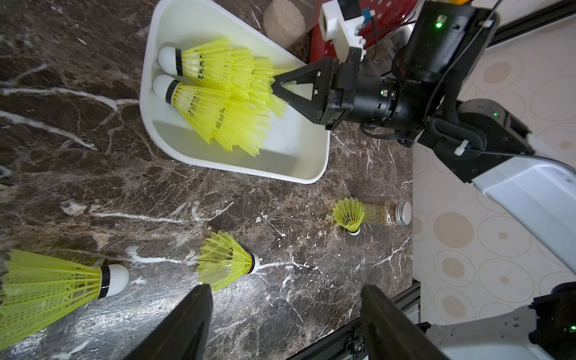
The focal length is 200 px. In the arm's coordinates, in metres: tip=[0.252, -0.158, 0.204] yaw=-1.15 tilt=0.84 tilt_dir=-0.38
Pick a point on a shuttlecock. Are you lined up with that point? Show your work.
Shuttlecock: pixel (49, 285)
Going straight down, the gripper lands at: (185, 233)
Offset right in the picture ~ -0.103 m
Offset up in the picture ~ -0.019 m
Picture right, in the arm's axes = (cos(yaw), sin(yaw)) = (cos(-1.15), sin(-1.15)) = (0.408, -0.913)
Picture up, in the arm's axes = (-sin(yaw), cos(yaw)) = (0.913, 0.408)
Move = offset right * picture right + offset up * picture up = -0.103 * (0.408, -0.913) + (-0.019) * (0.913, 0.408) = (-0.059, 0.086) m
New position = tip + move = (0.252, -0.158) + (-0.059, 0.086) = (0.193, -0.072) m
Distance to move = sqrt((-0.059)**2 + 0.086**2) = 0.104 m
Lined up (within 0.02 m)? 0.104 >= 0.02, so no
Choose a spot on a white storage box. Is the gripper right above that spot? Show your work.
White storage box: pixel (189, 23)
Going straight down, the gripper lands at: (185, 233)
Offset right in the picture ~ -0.014 m
Offset up in the picture ~ 0.218 m
Picture right, in the arm's axes = (cos(yaw), sin(yaw)) = (cos(-1.15), sin(-1.15)) = (0.408, -0.913)
Picture up, in the arm's axes = (-sin(yaw), cos(yaw)) = (0.913, 0.408)
Move = offset right * picture right + offset up * picture up = -0.014 * (0.408, -0.913) + 0.218 * (0.913, 0.408) = (0.193, 0.102) m
New position = tip + move = (0.252, -0.158) + (0.193, 0.102) = (0.445, -0.056) m
Distance to move = sqrt(0.193**2 + 0.102**2) = 0.218 m
Lined up (within 0.02 m)? 0.218 >= 0.02, so no
